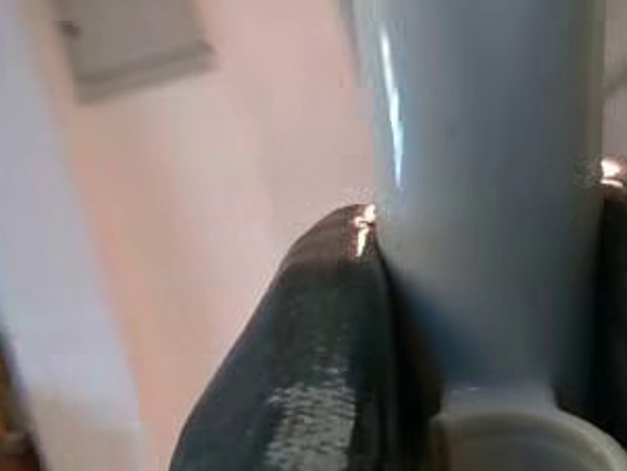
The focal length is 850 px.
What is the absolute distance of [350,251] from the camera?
75 mm

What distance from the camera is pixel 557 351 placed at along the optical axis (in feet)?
0.23

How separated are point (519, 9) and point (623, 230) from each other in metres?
0.02

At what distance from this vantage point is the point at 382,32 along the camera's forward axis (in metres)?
0.07

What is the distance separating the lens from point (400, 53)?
6.7 cm

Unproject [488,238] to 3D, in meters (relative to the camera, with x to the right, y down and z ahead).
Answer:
(0.014, 0.000, 0.068)

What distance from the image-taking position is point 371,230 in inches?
3.03

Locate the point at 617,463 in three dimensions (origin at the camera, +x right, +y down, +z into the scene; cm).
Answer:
(2.3, 1.8, 6.3)

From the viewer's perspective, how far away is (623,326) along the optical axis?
0.217 feet

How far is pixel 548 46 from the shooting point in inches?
2.52

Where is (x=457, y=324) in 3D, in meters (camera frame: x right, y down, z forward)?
(0.012, 0.007, 0.070)

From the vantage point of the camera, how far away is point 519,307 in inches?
2.71

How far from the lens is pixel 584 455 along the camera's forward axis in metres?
0.07
